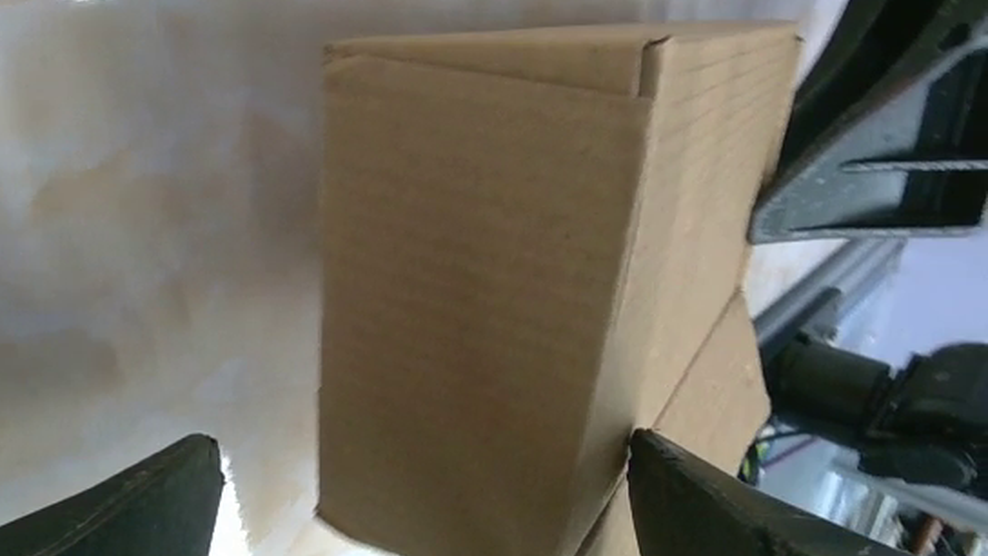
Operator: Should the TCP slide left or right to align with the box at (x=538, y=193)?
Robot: Right.
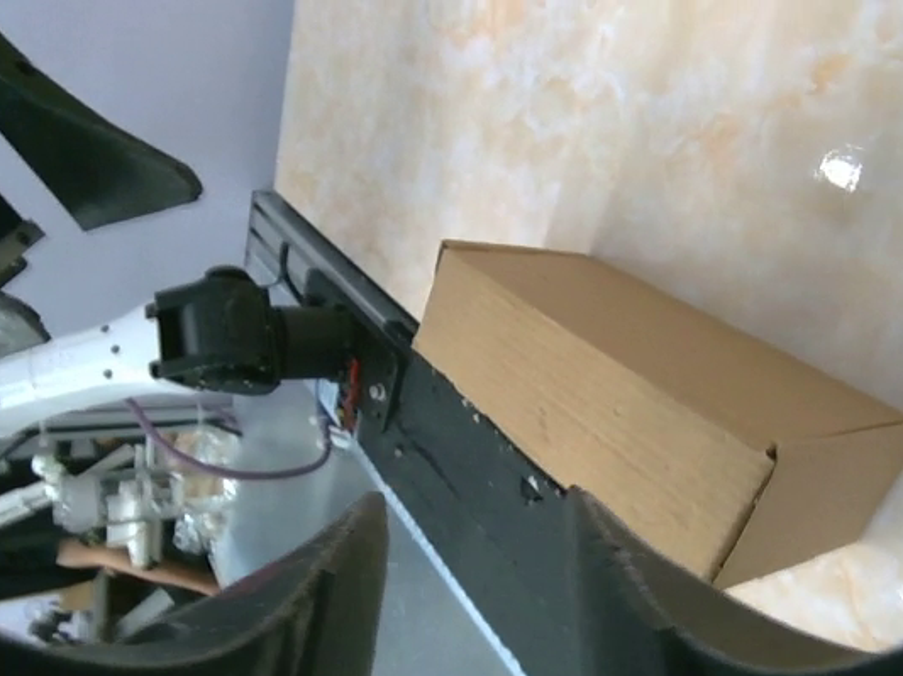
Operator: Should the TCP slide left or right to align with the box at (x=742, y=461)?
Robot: Right.
